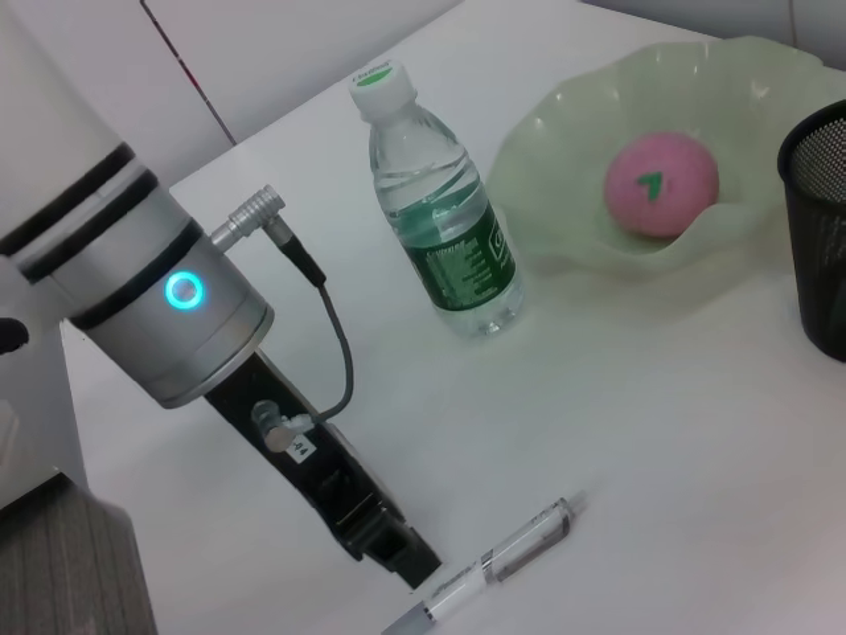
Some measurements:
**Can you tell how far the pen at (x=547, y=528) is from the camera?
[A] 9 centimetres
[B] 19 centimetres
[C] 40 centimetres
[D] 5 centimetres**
[C]

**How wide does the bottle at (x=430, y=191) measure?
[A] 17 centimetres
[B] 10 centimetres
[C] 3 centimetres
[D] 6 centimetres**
[D]

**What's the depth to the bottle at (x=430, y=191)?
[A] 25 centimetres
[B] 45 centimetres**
[B]

